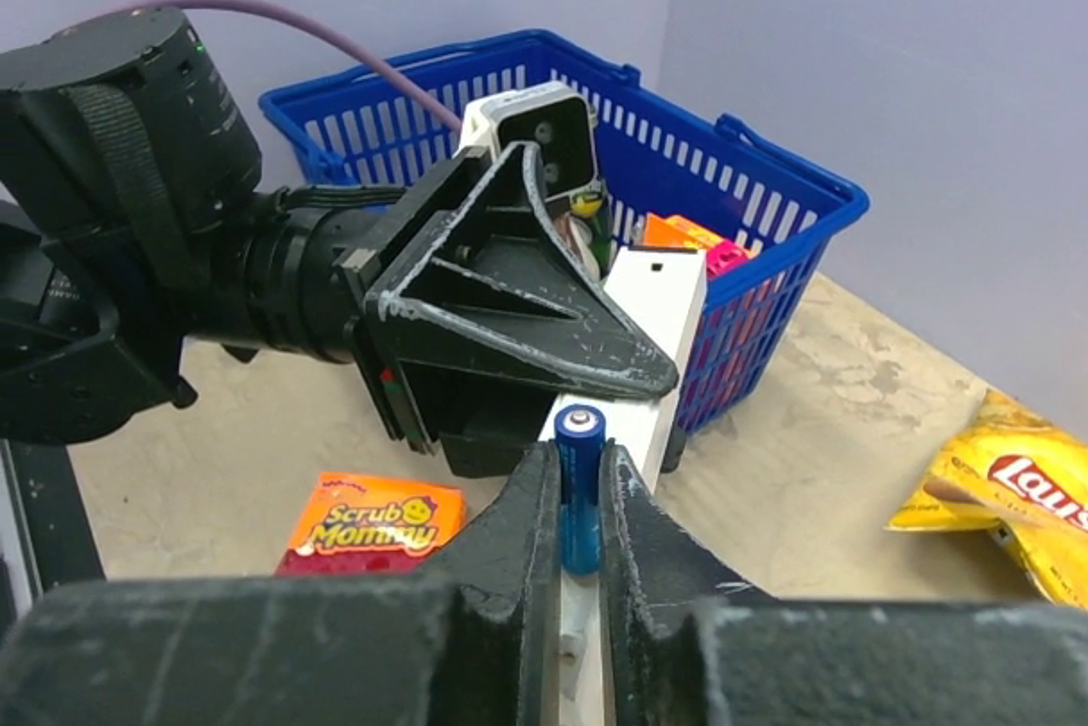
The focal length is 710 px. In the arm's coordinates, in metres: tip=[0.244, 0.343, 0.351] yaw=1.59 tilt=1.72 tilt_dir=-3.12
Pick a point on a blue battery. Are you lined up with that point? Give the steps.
Blue battery: pixel (579, 427)
Where the gripper would land if lowered vertically: (581, 459)
Gap right in the image ≈ -0.001 m
Gap up in the image ≈ 0.002 m
Image right, in the arm's axes = (cos(yaw), sin(yaw)) = (cos(1.59), sin(1.59)) = (-0.019, 1.000)
Image up, in the arm's axes = (-sin(yaw), cos(yaw)) = (-1.000, -0.019)
Move = gap right × image right + gap up × image up = -0.001 × (-0.019, 1.000) + 0.002 × (-1.000, -0.019) = (-0.002, -0.001) m
Target = tip + move = (0.244, 0.343) + (-0.002, -0.001) = (0.242, 0.342) m
Distance to move = √((-0.002)² + (-0.001)²) = 0.002 m
Lined up (within 0.02 m)? 0.002 < 0.02, so yes
